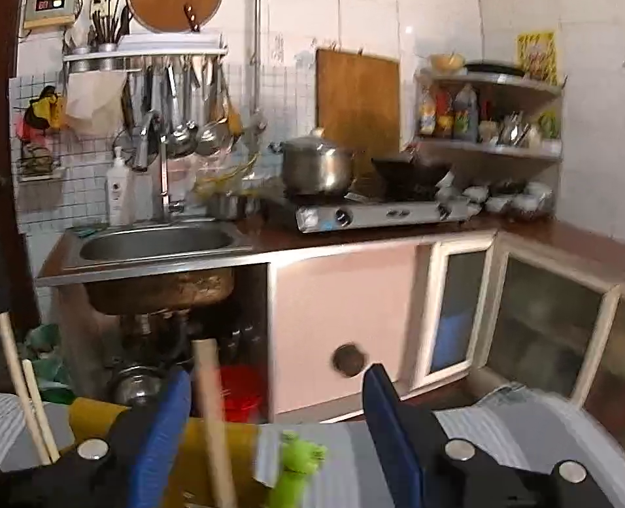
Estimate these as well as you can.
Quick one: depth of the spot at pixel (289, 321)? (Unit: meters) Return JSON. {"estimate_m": 1.204}
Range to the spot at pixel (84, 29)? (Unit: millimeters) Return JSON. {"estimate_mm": 1109}
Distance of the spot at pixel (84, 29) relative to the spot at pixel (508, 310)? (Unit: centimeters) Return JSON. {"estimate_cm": 191.2}
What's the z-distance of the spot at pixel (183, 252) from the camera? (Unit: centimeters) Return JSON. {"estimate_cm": 106.9}
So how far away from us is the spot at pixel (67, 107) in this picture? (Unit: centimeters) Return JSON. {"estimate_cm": 104.9}
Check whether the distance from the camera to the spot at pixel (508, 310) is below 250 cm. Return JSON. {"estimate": true}
